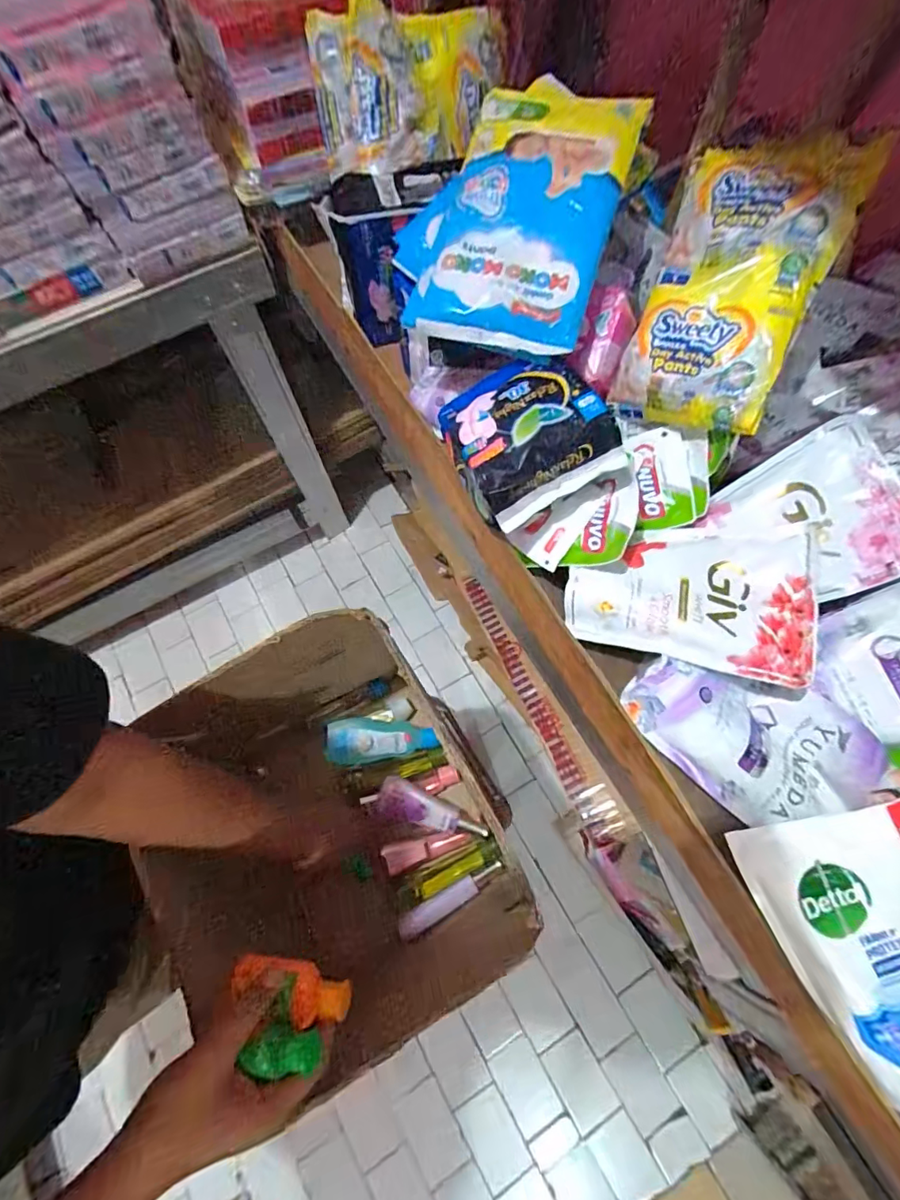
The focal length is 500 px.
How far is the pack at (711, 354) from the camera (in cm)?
43.0
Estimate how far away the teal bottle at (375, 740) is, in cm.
72.2
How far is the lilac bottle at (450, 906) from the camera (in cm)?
66.7
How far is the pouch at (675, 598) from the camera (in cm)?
43.8
